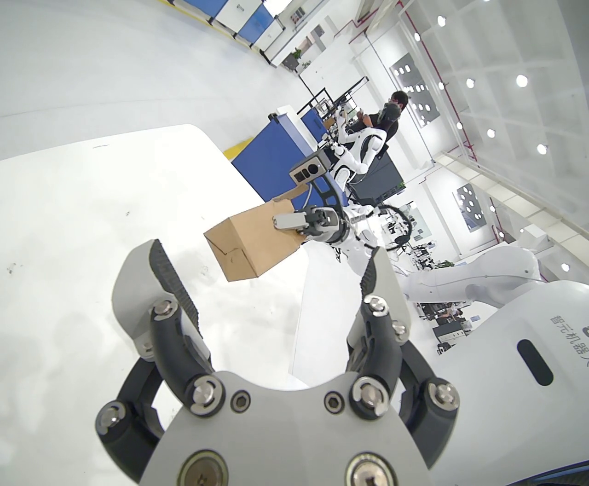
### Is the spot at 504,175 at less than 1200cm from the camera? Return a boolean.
true

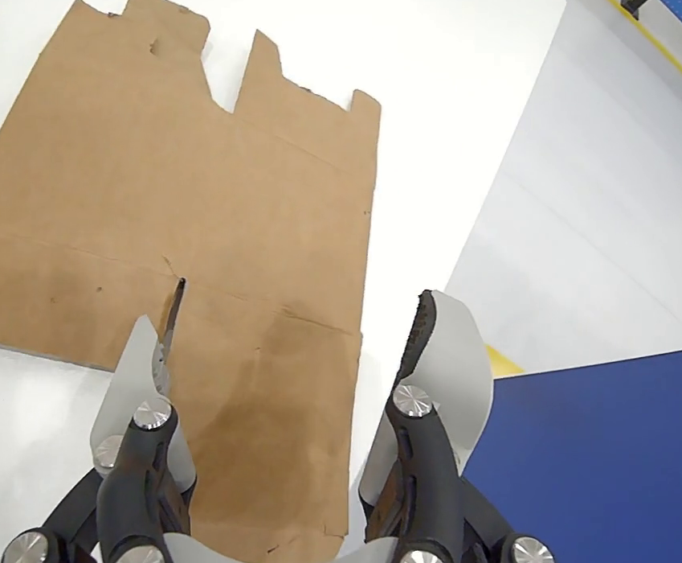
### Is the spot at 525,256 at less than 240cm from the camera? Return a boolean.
true

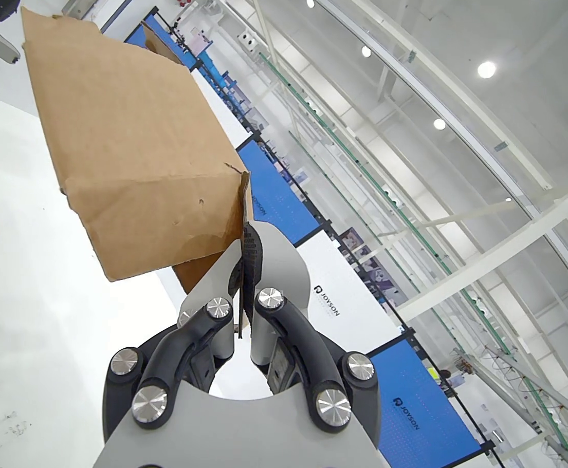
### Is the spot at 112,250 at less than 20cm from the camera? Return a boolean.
true

